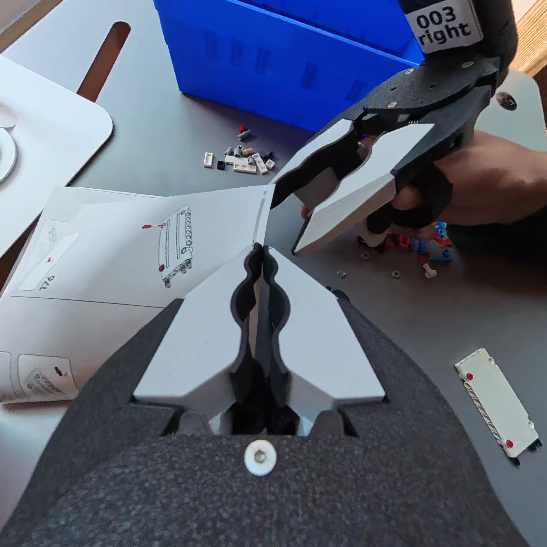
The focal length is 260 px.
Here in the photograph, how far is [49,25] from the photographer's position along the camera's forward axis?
0.931 feet

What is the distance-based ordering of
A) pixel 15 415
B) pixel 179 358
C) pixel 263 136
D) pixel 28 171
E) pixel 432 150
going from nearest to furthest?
pixel 179 358 → pixel 432 150 → pixel 15 415 → pixel 28 171 → pixel 263 136

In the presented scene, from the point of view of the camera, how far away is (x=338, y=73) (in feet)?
0.788

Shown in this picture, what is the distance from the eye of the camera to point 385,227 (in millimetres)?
180

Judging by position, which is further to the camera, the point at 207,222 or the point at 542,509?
the point at 542,509

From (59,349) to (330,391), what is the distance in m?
0.199

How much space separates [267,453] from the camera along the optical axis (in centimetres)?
5.1

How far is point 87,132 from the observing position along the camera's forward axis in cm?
25.3

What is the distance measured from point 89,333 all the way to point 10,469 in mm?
98

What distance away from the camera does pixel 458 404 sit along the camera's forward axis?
0.834 ft

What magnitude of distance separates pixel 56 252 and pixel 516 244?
1.434 ft

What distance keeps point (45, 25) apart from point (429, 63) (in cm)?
39.5

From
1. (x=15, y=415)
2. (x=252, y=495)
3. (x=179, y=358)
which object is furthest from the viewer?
(x=15, y=415)

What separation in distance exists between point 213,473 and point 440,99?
0.200 meters

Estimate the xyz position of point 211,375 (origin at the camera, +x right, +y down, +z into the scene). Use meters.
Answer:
(-0.017, 0.027, 0.068)

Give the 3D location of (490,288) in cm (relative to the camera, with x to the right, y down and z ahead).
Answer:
(24.3, 1.8, 30.1)

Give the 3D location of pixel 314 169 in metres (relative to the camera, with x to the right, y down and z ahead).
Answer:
(0.030, -0.078, 0.198)

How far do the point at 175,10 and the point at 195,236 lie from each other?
0.198 metres

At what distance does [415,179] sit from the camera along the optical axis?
0.526 ft

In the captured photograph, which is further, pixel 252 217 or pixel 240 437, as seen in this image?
pixel 252 217

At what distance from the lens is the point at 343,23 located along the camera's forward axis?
0.361 m

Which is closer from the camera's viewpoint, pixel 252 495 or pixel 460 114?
pixel 252 495

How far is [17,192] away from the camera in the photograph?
223 millimetres
